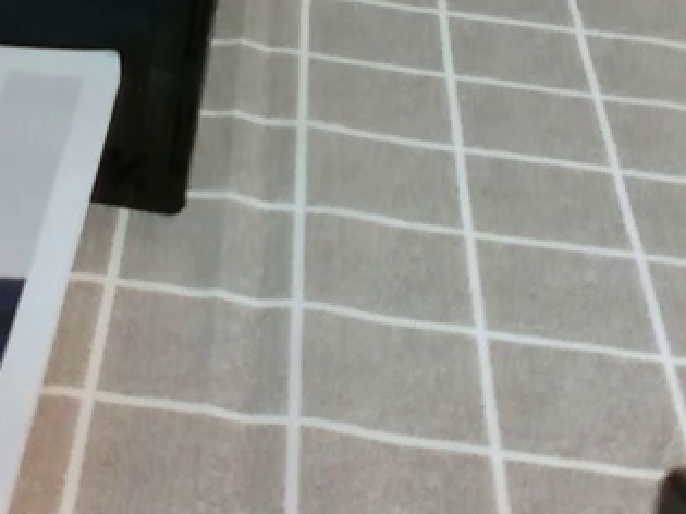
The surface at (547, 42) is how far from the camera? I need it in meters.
The depth is 0.464 m.
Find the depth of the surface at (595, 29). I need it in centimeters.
About 47.6 cm from the camera.
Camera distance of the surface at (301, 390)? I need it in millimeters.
It's roughly 325 mm from the lens.
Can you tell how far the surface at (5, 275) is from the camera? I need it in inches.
The surface at (5, 275) sits about 10.7 in away.
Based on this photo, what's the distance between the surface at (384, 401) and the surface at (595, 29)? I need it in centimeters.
It comes to 20.4 cm.
